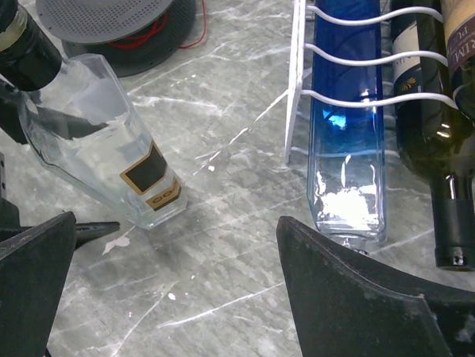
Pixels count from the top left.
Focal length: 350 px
(1) As pictured, is the spool near (98, 20) to the left or the right of the gripper fingers?
Solution: left
(2) Is advancing the gripper 9 inches enough to take its fingertips past the spool near (98, 20)? True or false?
Solution: false
